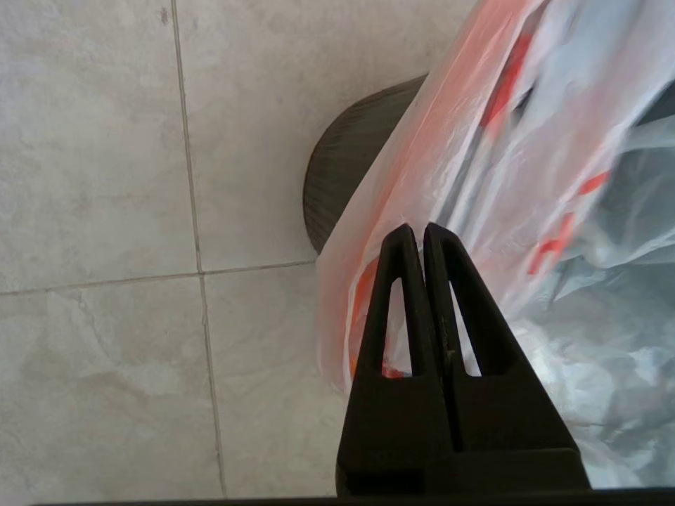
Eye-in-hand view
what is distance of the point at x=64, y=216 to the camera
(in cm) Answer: It's 36.3 centimetres away.
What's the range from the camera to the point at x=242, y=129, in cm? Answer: It's roughly 38.1 centimetres from the lens.
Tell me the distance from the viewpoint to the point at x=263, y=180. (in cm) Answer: 39.4 centimetres.
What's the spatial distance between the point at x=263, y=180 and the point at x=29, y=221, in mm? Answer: Best guess: 172 millimetres.
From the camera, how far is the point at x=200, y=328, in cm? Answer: I'd say 40.7 centimetres.
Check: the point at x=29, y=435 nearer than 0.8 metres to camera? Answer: Yes
